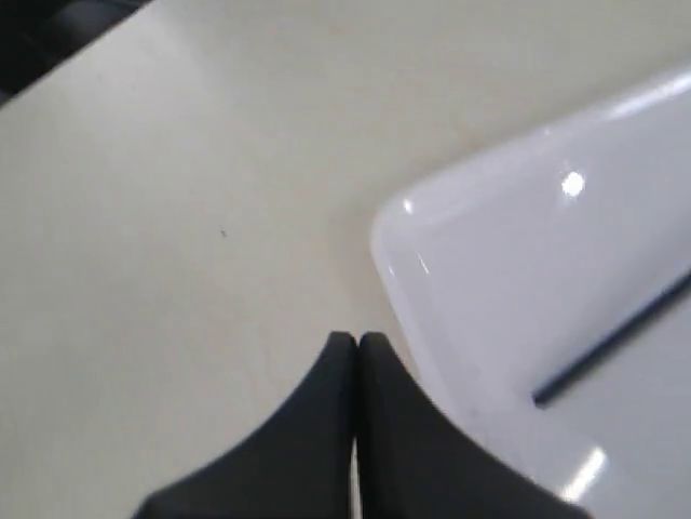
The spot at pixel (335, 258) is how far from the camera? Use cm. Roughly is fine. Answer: That's 27cm.
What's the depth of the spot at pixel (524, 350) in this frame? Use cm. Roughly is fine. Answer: The camera is 20cm from the spot at pixel (524, 350).
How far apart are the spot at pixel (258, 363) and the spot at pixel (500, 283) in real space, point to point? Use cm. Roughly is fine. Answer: Approximately 11cm.
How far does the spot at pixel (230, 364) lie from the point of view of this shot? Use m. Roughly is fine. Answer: The spot at pixel (230, 364) sits about 0.25m away.
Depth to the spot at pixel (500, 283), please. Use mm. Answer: Roughly 225mm.
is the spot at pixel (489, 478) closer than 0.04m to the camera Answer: nope
